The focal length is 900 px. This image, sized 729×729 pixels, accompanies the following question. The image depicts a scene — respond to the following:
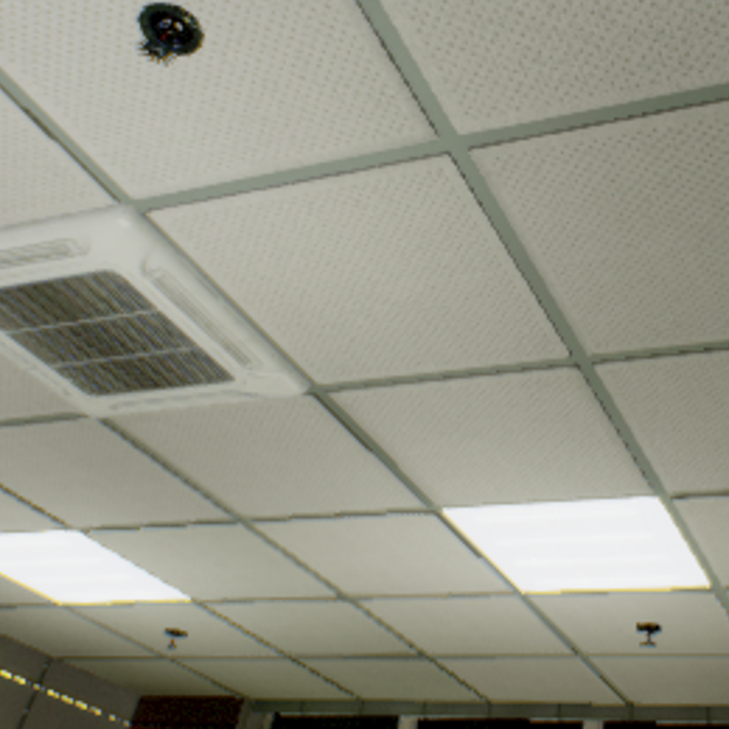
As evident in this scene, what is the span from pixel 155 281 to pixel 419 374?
0.90m

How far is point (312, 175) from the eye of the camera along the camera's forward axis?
94.3 inches

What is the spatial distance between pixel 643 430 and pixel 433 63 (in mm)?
1727

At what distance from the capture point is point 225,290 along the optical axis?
294 cm

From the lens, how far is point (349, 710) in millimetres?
7255

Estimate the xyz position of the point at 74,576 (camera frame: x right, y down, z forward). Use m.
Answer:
(-1.53, 1.09, 5.81)

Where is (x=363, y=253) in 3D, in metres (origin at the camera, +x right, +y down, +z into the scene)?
(0.00, -0.33, 2.62)

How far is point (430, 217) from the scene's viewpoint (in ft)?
7.91

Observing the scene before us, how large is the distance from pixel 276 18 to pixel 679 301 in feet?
4.45

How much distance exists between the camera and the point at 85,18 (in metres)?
2.09

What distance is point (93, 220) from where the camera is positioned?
8.95ft

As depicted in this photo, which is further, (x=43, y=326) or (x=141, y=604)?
(x=141, y=604)

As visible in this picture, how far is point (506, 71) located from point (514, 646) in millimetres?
4309

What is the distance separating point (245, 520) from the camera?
4.64 meters

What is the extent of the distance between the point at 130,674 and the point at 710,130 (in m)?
6.80

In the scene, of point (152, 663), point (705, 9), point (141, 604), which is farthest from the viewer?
point (152, 663)

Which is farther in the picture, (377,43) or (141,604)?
(141,604)

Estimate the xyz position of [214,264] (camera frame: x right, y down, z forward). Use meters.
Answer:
(-0.43, -0.32, 2.84)

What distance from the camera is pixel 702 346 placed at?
8.75 feet

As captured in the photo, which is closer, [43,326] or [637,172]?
[637,172]

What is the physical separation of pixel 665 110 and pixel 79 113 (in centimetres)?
147

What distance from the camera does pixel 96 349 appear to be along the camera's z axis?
10.9 ft

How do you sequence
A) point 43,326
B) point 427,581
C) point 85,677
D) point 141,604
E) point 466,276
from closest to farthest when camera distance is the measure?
point 466,276 < point 43,326 < point 427,581 < point 141,604 < point 85,677
